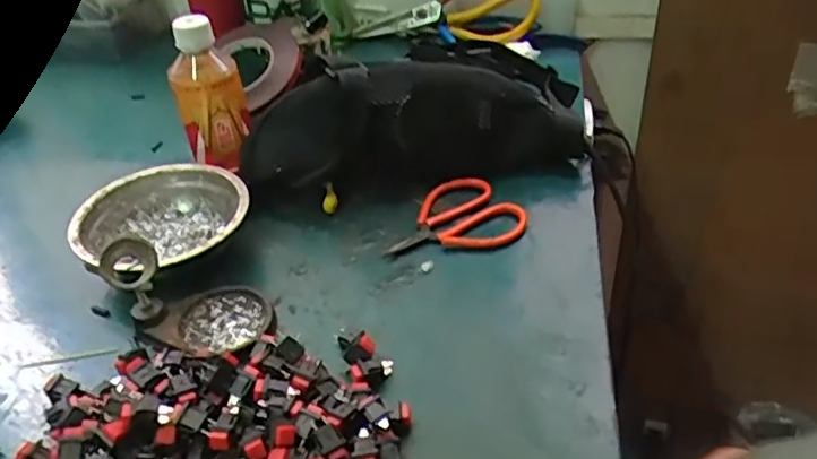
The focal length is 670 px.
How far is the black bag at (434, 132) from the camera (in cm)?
55.8
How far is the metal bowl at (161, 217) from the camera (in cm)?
51.7
